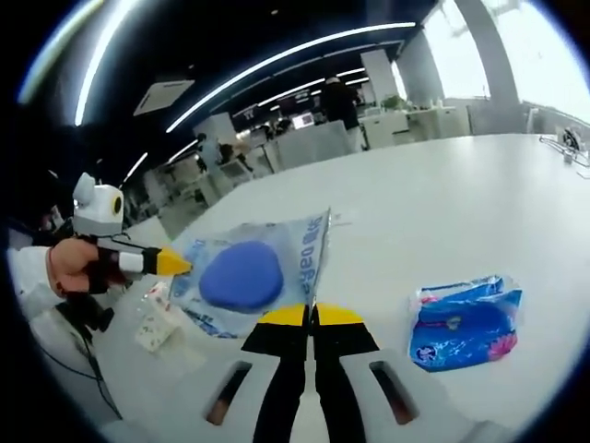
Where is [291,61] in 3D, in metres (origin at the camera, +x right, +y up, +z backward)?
(-0.346, 3.922, -3.845)

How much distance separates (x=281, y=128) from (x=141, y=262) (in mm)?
3009

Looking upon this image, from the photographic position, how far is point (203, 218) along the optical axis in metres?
0.829

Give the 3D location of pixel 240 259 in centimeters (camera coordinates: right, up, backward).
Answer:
(-6.7, -4.6, -18.9)

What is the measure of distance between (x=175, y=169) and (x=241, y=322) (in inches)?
225.10

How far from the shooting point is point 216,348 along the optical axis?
214mm

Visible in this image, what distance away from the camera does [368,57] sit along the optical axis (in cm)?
394.6

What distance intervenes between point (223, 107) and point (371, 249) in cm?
582.1

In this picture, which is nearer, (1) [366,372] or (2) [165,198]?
(1) [366,372]

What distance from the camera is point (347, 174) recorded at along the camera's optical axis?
66.4cm

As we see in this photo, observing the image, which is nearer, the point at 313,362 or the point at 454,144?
the point at 313,362

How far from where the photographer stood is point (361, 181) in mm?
573

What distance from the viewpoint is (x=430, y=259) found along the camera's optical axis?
0.237 m

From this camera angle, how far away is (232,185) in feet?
9.619

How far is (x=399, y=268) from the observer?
25.0 centimetres

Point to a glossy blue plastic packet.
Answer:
(465, 323)

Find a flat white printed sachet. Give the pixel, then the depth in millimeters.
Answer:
[156,318], 221 millimeters

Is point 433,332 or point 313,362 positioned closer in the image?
point 433,332

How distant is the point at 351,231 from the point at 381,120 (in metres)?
2.834
